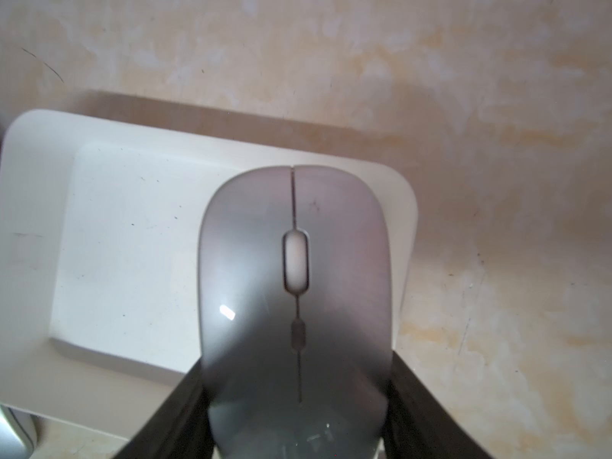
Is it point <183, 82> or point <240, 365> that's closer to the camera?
point <240, 365>
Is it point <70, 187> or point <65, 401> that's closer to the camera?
point <65, 401>
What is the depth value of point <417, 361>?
7 inches
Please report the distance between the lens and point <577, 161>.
7 inches
